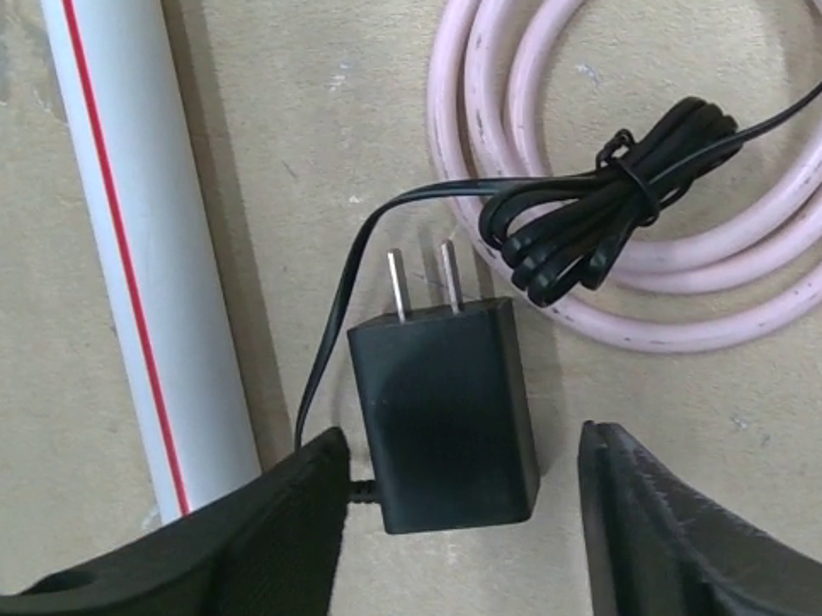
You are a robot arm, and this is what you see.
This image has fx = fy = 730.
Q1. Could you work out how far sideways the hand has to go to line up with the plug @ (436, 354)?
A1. 0.01 metres to the left

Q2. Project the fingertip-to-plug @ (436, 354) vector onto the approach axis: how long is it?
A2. approximately 0.02 metres

